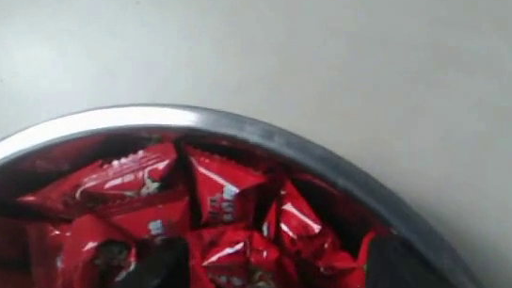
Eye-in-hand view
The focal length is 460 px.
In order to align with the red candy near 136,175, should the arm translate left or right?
left
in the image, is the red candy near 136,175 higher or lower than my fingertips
higher
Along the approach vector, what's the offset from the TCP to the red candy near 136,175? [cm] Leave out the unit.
3.2
